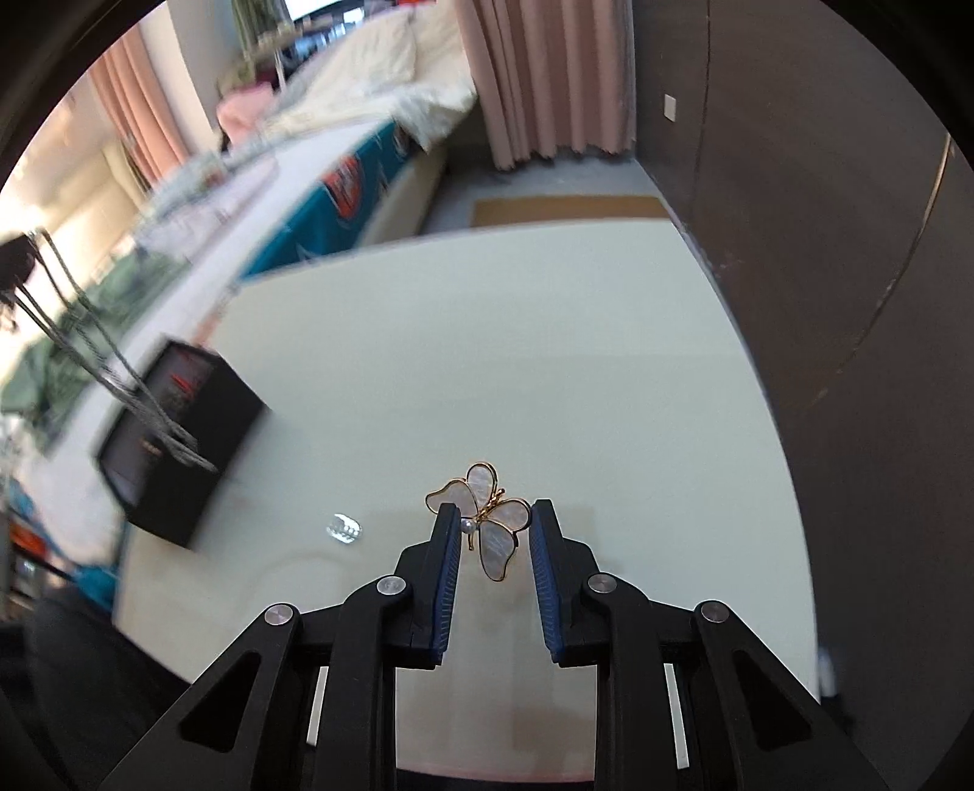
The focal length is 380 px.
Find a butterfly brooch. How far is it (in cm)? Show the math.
Location: (495, 517)
Edge pixels: (454, 478), (515, 549)
Size in the image = sqrt((515 - 454)^2 + (549 - 478)^2) = 94 px
Real size: about 3.7 cm
Distance = focal length * real size / size in the image = 380 * 3.7 / 94 = 15.0 cm
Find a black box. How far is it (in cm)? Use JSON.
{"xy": [204, 377], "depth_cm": 17.8}
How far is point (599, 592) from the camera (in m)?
0.072
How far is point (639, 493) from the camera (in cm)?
16.9
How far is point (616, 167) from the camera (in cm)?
129.5
